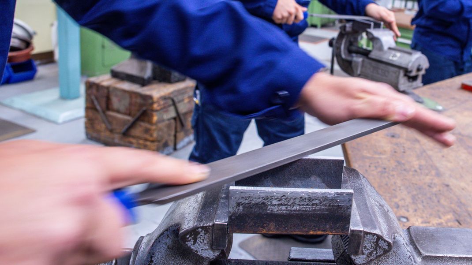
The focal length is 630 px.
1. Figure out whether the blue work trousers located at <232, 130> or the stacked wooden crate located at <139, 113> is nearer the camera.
The blue work trousers.
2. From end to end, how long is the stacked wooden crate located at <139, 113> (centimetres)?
About 55.0 centimetres.
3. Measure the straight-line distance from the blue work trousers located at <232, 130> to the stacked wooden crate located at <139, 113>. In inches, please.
About 41.4 inches.
